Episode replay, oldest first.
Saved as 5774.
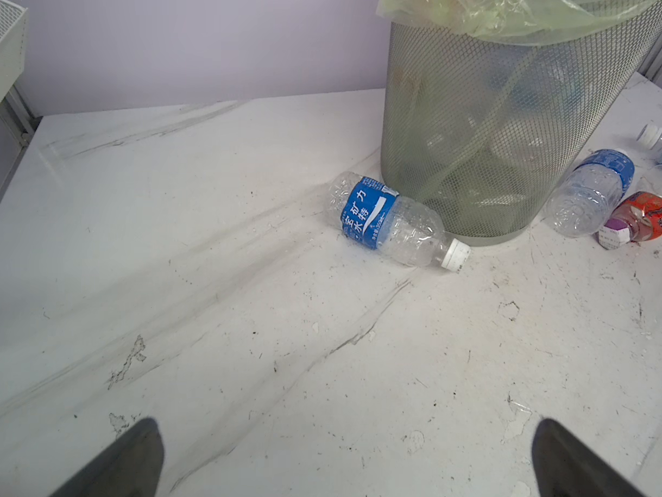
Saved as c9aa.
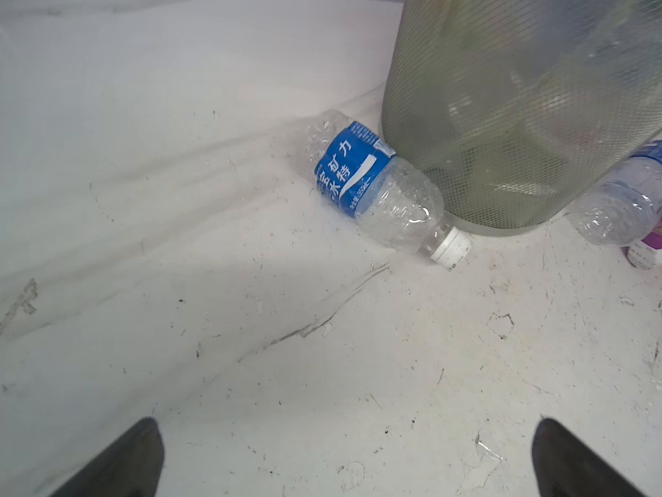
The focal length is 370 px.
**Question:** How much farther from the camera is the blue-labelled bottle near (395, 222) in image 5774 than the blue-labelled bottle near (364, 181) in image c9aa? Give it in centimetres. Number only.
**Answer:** 8.9

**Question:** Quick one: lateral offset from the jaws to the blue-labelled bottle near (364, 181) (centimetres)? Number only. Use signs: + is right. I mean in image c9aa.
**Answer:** 1.5

